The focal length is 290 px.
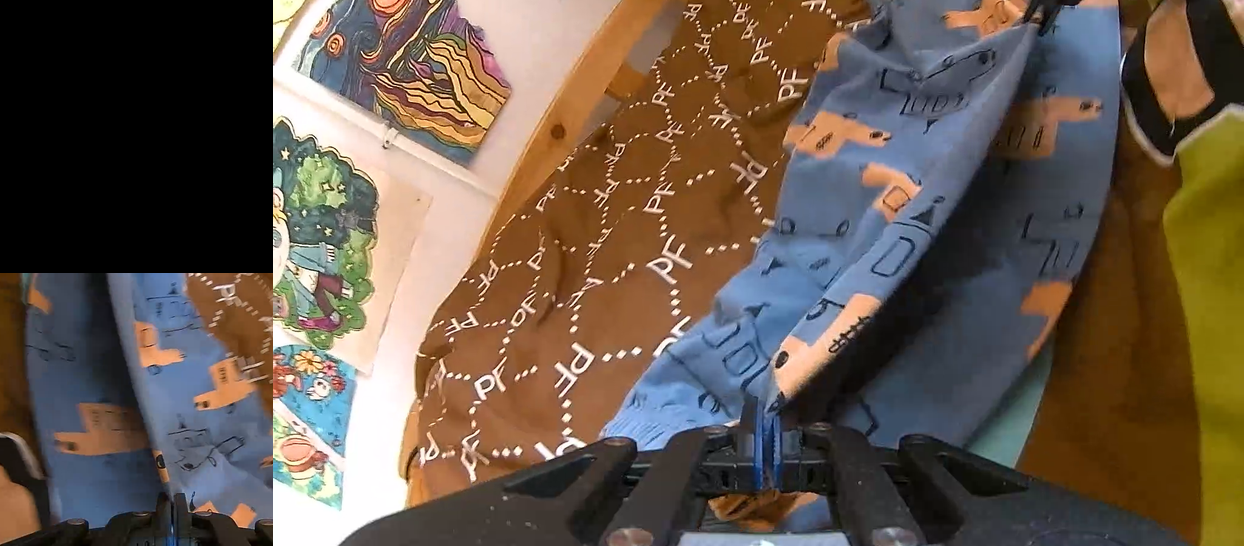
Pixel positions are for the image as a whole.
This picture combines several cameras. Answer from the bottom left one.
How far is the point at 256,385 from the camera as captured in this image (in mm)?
346

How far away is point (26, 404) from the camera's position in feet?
0.636

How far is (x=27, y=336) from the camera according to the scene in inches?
8.27

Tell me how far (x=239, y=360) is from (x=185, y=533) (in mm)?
300

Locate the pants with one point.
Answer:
(161, 378)

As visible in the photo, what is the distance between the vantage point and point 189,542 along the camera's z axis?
0.090 metres

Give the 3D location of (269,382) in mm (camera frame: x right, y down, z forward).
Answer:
(168, -36, 348)

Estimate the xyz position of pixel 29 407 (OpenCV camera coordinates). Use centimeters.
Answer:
(-7.4, -0.2, 19.4)

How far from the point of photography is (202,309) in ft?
1.155

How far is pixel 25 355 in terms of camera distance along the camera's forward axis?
206 mm

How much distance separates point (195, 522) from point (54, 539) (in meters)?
0.049

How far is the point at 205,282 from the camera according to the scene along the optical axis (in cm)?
35.2

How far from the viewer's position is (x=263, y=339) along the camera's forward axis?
1.172 feet
